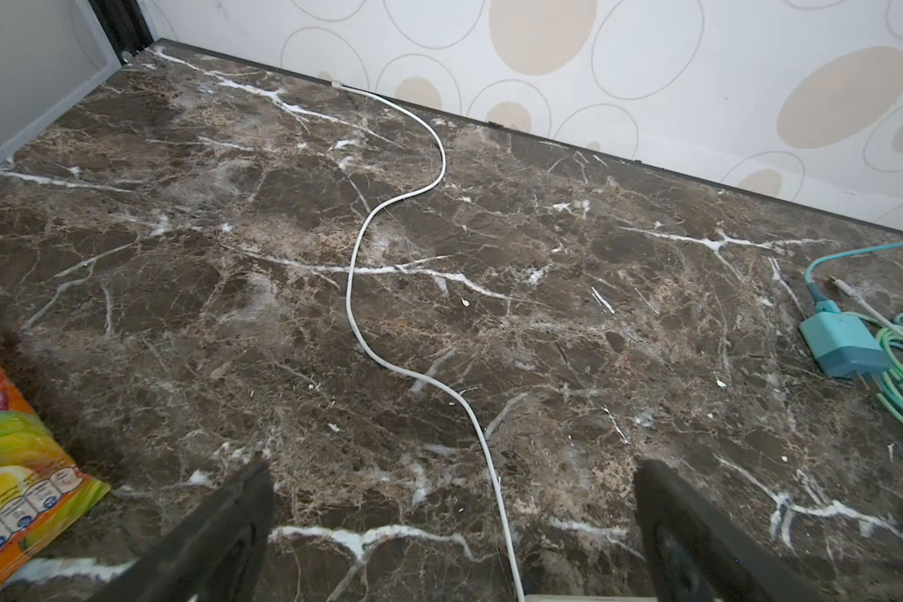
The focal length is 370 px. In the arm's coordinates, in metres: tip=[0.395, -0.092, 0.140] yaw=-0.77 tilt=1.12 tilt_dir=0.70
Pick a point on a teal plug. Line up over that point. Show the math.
Teal plug: at (848, 352)
Spot straight below the gripper: (399, 531)
Error right in the picture: about 0.349 m
Error up in the picture: about 0.111 m
Picture right, in the arm's axes = (cos(yaw), sin(yaw)) = (cos(-0.77), sin(-0.77)) = (0.718, -0.696)
Picture up, in the arm's axes = (-sin(yaw), cos(yaw)) = (0.696, 0.718)
Move = error right * picture right + error up * picture up = 0.349 * (0.718, -0.696) + 0.111 * (0.696, 0.718) = (0.328, -0.163) m
Target = tip + move = (0.395, -0.092) + (0.328, -0.163) = (0.723, -0.255) m
Distance to move = sqrt(0.328^2 + (-0.163)^2) = 0.366 m
Lined up already (within 0.02 m)? 0.366 >= 0.02, so no
